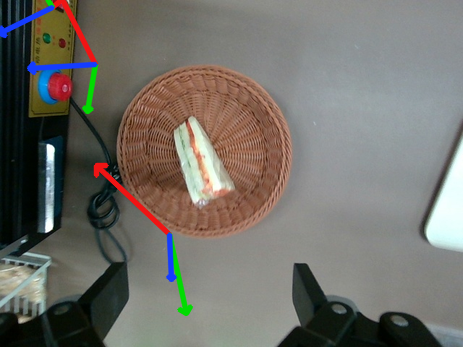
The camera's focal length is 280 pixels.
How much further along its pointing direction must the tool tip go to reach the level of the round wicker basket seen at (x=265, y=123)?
33.5 centimeters

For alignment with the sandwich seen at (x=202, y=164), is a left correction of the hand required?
Yes

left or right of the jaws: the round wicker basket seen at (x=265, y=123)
Right

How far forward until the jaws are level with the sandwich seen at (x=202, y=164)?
27.5 centimeters

